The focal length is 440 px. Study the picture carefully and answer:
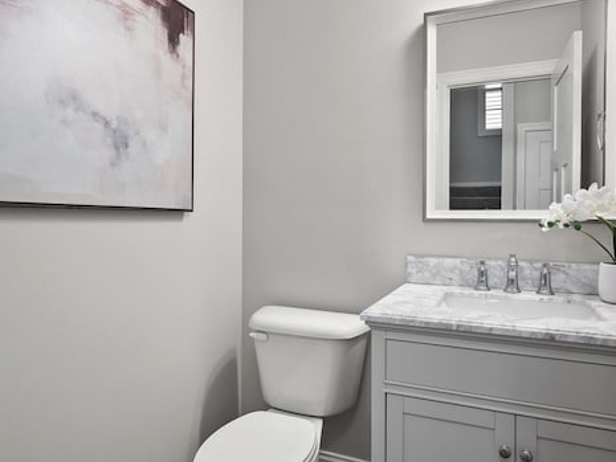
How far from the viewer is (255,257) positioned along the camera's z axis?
2.02 meters

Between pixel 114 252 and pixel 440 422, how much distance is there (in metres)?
1.06

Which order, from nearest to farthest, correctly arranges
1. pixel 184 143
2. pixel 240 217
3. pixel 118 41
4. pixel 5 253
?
pixel 5 253 → pixel 118 41 → pixel 184 143 → pixel 240 217

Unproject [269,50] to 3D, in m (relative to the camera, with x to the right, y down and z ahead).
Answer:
(-0.17, -0.80, 1.95)

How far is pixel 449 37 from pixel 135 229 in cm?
132

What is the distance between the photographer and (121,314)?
1.42 meters

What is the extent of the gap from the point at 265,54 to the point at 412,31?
25.9 inches

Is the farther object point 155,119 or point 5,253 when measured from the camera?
point 155,119

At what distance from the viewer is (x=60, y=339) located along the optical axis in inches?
48.7

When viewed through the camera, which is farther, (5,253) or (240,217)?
(240,217)

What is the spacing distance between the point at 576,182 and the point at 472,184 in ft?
1.12

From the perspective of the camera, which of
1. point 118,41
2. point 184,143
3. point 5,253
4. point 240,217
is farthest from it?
point 240,217

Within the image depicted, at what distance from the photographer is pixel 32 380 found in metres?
1.18

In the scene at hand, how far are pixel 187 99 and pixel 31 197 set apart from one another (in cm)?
69

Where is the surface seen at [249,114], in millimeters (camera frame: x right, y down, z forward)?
(-262, -530, 1999)

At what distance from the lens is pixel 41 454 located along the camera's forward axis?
1211 millimetres

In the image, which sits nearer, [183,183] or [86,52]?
[86,52]

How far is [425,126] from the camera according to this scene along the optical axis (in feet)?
5.41

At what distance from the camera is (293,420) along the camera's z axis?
1.54 meters

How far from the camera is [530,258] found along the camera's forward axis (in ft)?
5.02

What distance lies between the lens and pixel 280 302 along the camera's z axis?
197 cm

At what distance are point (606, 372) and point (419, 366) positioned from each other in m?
0.44

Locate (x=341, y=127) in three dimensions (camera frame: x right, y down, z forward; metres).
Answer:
(0.14, -0.43, 1.82)
